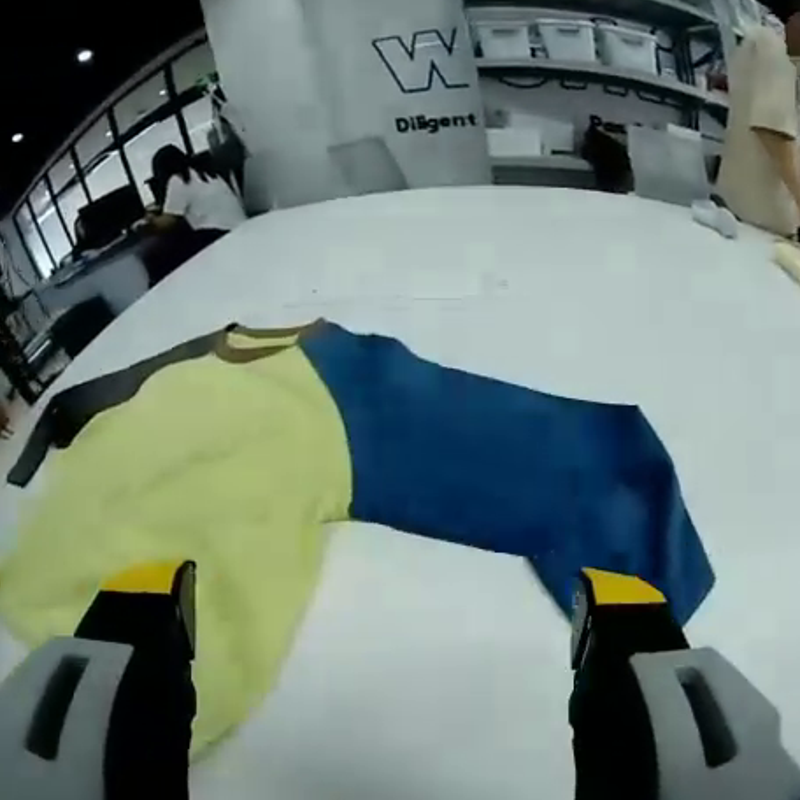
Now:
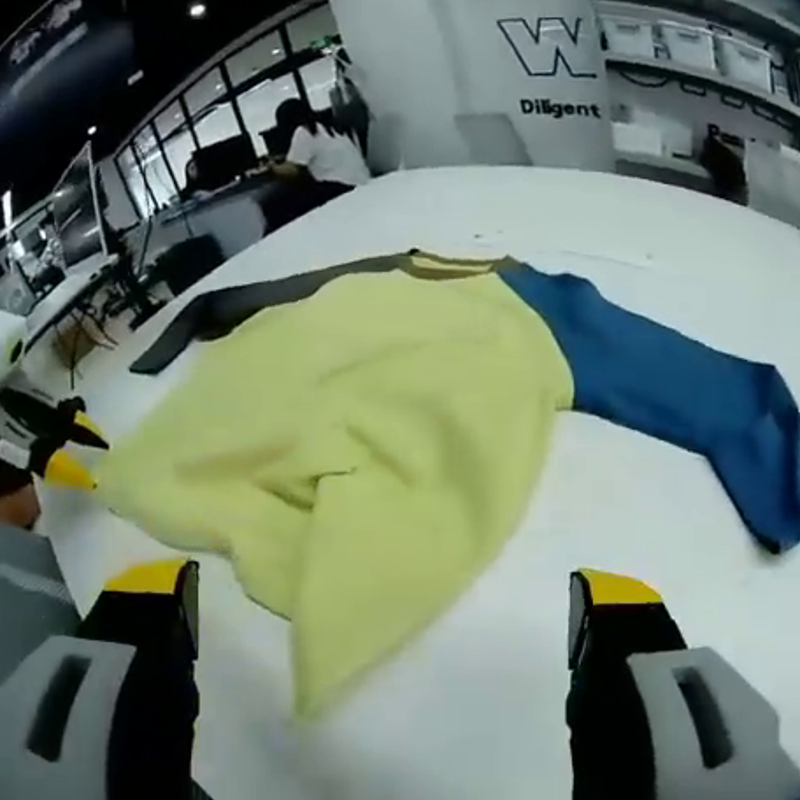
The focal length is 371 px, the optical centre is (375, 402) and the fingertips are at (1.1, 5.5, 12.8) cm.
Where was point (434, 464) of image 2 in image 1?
[213, 593]
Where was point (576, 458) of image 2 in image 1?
[349, 581]
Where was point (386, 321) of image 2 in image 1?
[190, 423]
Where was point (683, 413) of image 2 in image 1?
[497, 500]
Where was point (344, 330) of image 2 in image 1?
[156, 437]
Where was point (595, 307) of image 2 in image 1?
[397, 375]
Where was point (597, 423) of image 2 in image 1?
[380, 534]
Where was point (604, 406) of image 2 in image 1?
[388, 510]
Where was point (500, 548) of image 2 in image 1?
[262, 699]
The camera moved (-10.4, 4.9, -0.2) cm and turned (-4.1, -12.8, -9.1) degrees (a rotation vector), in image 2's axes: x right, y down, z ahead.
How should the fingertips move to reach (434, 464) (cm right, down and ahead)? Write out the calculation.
Match in image 1: (213, 593)
Lens distortion: too large to triangulate
Depth by eye ≈ 21.2 cm
Right of the camera = (x - centre x) · depth / focal length = (434 - 375) · 21.2 / 371 = 3.4 cm
Down from the camera = (y - centre y) · depth / focal length = (464 - 402) · 21.2 / 371 = 3.5 cm
Offset = (right, down, depth) - fingertips = (3.4, 3.5, 21.2) - (1.1, 5.5, 12.8) = (2.3, -2.0, 8.4) cm
Between the fingers? no
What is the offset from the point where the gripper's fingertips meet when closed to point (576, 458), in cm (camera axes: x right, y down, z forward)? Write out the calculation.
Match in image 1: (349, 581)
Lens distortion: too large to triangulate
Depth by eye ≈ 19.1 cm
Right of the camera ≈ 11.6 cm
Down from the camera ≈ 3.2 cm
Offset = (right, down, depth) - fingertips = (11.6, 3.2, 19.1) - (1.1, 5.5, 12.8) = (10.5, -2.3, 6.3) cm
Between the fingers? no
